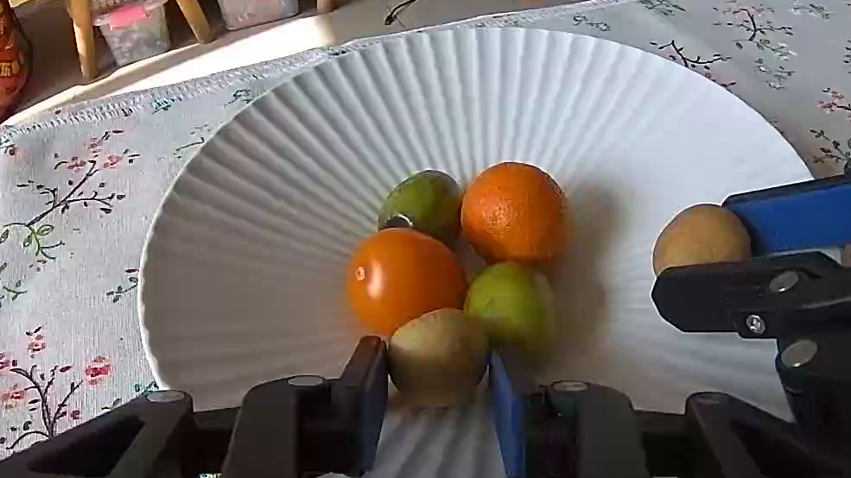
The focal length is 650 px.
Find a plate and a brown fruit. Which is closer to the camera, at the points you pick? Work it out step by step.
Plate: pixel (250, 223), depth ≈ 20.6 cm
Brown fruit: pixel (437, 358), depth ≈ 14.5 cm
Comparison: 14.5 < 20.6
Closer: brown fruit
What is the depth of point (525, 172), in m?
0.196
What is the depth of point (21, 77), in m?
0.984
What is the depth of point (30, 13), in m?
1.065
